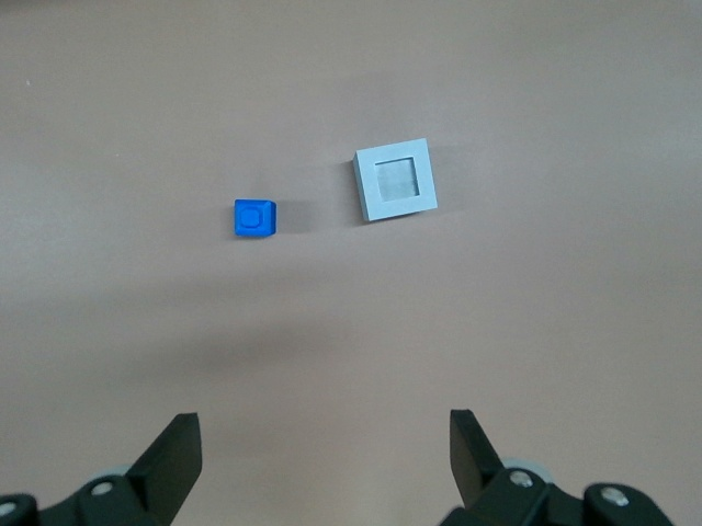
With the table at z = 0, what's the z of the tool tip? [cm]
46.9 centimeters
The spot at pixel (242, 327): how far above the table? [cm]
0.0 centimeters
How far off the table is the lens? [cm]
61.9 centimeters
